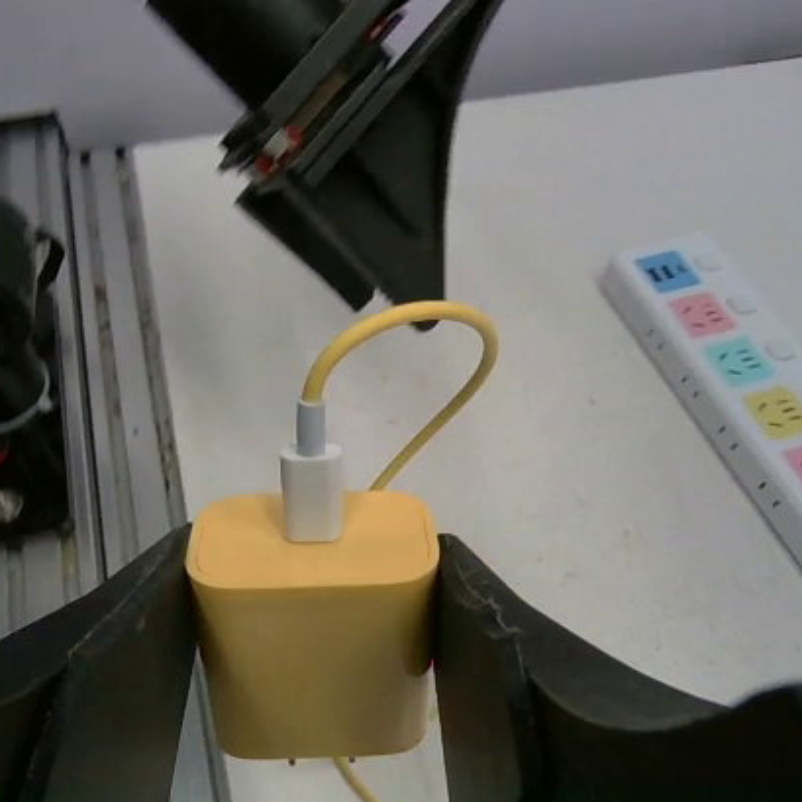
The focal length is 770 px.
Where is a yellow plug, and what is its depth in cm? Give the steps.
Location: (316, 630)
Opposite edges: (201, 629), (430, 621)
Size in the image = √((430 - 201)² + (629 - 621)²) = 229 px
Actual size ≈ 3.8 cm
Distance from the camera = focal length · actual size / size in the image = 770 · 3.8 / 229 = 12.8 cm
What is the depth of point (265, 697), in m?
0.13
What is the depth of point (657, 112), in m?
0.68
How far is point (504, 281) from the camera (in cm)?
55.5
